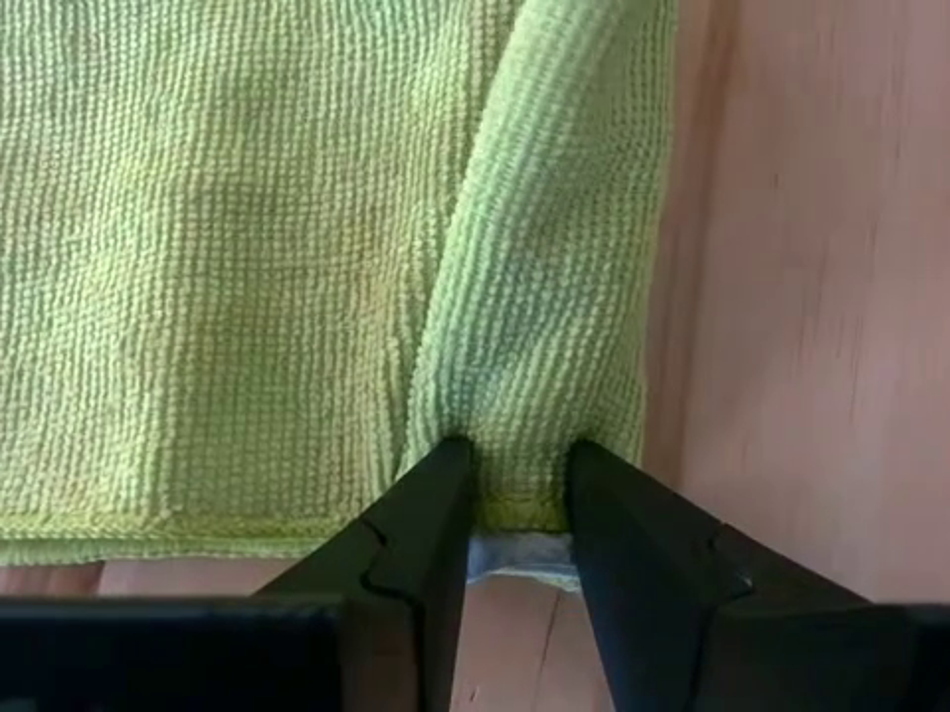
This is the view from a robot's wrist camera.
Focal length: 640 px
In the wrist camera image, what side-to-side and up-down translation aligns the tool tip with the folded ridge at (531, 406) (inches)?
Shift it 0.0 inches to the left and 0.6 inches up.
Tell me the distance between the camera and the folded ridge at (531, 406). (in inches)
3.9 inches or so.
